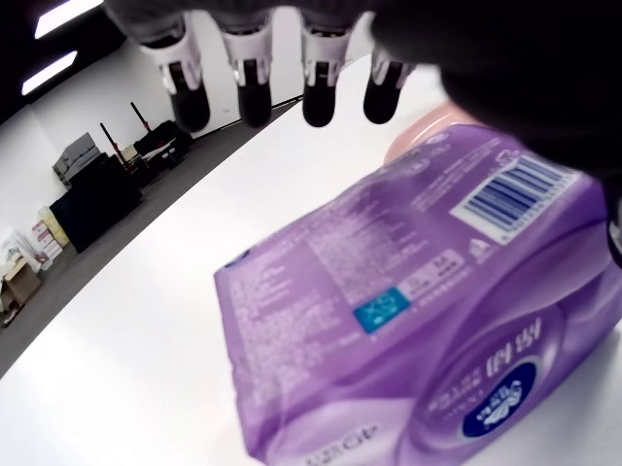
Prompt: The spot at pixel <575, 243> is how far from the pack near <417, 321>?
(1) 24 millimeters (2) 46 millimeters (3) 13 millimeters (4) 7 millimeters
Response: 2

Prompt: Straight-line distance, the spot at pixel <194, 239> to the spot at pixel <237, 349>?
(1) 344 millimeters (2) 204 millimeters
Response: 1

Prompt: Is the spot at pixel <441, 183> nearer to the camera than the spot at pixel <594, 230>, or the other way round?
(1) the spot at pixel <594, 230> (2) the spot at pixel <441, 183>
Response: 1

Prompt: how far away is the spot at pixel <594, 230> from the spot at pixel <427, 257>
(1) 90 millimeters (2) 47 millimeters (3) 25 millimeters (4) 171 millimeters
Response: 2

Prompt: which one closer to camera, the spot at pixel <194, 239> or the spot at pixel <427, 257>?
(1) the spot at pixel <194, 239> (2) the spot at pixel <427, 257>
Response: 2

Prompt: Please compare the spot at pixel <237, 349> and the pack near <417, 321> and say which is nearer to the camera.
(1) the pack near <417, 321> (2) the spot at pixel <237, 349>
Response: 1

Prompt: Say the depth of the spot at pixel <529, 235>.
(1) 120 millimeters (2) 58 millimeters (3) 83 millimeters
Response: 3

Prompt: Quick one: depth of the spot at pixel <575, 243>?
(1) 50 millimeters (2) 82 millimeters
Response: 2

